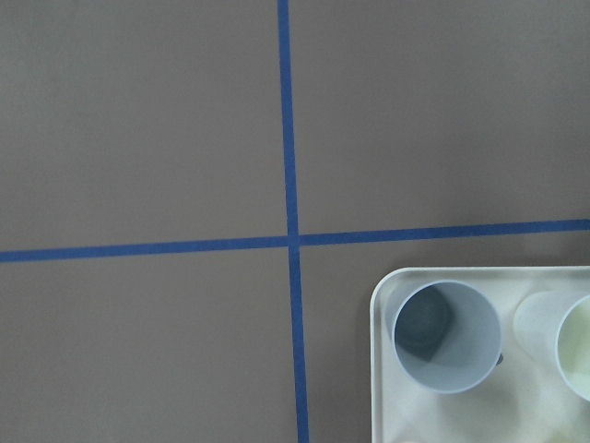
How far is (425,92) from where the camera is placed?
0.39 metres

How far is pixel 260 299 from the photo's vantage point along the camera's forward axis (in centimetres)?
38.1

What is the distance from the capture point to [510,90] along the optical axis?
0.39m

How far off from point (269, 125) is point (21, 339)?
29.4 cm

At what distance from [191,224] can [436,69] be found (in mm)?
262

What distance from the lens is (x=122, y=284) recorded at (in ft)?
1.26

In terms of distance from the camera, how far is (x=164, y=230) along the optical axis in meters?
0.39

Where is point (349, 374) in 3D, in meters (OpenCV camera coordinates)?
(0.048, 0.132, 0.378)

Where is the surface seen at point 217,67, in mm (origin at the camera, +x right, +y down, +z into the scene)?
(-71, -142, 390)

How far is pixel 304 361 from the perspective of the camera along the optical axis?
0.38 meters

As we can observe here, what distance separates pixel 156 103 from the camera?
39.0 centimetres

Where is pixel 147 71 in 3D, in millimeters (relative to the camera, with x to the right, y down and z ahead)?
(-135, -139, 391)

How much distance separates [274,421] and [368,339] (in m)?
0.11

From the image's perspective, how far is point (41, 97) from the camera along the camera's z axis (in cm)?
39.1

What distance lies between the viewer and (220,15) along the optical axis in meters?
0.39

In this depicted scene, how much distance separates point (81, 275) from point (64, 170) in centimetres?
9.7

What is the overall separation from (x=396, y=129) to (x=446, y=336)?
0.18m

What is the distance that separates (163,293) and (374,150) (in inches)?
8.97
